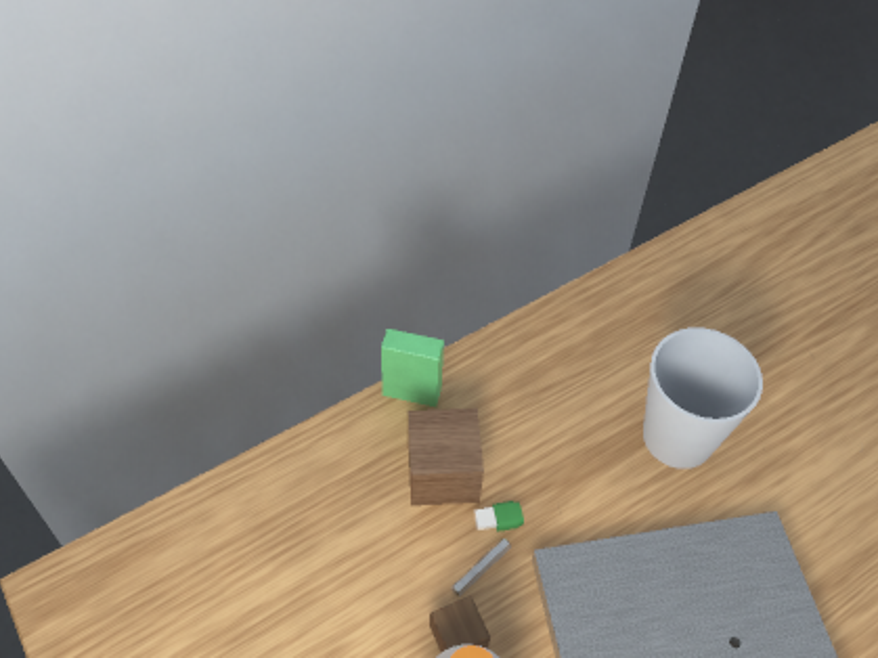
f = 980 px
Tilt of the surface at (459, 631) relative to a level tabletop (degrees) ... 0°
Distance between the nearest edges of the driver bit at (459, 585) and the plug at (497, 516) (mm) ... 6 millimetres
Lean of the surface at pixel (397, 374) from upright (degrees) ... 0°
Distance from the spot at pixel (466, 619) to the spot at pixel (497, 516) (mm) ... 89 millimetres
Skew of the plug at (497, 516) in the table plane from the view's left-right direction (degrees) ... 11°
